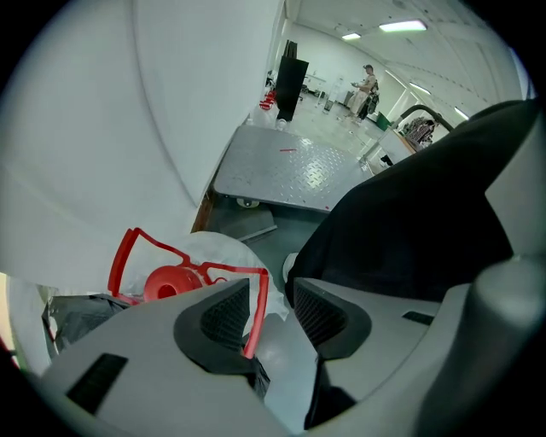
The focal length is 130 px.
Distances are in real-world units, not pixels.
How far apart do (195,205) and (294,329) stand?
2.474 ft

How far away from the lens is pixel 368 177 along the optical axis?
2.792 ft

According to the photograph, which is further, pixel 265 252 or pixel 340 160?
pixel 340 160

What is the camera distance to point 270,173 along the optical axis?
638 millimetres

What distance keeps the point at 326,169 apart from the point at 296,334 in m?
0.943

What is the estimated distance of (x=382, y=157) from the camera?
2.160 m

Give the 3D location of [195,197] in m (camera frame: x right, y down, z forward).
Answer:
(-0.320, -0.087, 0.499)

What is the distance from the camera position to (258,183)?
1.964 feet

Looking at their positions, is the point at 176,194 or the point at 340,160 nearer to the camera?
the point at 176,194

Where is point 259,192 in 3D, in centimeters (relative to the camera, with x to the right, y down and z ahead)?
(-5.3, -11.8, 58.2)

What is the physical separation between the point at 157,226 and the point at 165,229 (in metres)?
0.038

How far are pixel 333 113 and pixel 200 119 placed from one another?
4423mm

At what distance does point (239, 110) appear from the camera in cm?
74.4

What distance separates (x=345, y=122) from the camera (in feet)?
9.329

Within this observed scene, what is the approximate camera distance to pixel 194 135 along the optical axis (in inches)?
15.00

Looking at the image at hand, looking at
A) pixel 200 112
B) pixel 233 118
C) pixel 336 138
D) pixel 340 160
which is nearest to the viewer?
pixel 200 112

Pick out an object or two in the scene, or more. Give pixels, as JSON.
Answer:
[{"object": "red carry handle", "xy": [262, 301]}]

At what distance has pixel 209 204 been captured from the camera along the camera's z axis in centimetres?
64.7
